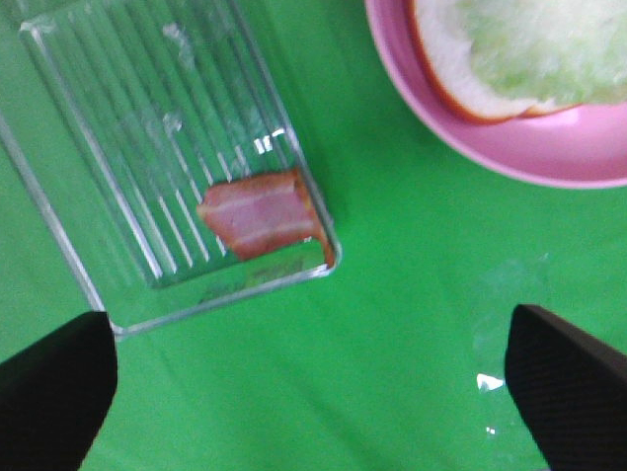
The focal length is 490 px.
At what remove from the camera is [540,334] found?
107 millimetres

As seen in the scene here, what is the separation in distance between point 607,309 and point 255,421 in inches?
8.89

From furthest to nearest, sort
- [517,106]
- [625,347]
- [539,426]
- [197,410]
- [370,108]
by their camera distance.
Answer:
[197,410] → [625,347] → [370,108] → [517,106] → [539,426]

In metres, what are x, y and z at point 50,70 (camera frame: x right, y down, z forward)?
(-0.146, -0.092, 0.269)

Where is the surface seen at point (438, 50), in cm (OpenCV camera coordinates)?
(6.0, -8.9, 23.2)

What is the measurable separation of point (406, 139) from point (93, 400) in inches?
8.18

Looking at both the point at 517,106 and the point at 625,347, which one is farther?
the point at 625,347

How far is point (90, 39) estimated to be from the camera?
0.864 feet

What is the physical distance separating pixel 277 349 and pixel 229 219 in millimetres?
89

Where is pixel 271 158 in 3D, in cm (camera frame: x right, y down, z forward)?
(-2.4, -4.4, 27.5)

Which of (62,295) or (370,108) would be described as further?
(62,295)

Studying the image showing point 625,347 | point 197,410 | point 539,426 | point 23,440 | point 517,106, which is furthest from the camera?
point 197,410

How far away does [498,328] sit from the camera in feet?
0.971

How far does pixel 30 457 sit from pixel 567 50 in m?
0.250

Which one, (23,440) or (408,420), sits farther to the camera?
(408,420)

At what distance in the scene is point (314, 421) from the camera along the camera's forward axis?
0.323 m

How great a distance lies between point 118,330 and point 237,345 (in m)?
0.073

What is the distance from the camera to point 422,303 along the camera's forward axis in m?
0.295

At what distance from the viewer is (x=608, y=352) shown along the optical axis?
0.315 feet

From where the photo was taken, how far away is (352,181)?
0.277 metres

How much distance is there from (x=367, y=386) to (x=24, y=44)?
0.282 metres

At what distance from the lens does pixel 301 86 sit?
264 mm

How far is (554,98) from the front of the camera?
0.232m
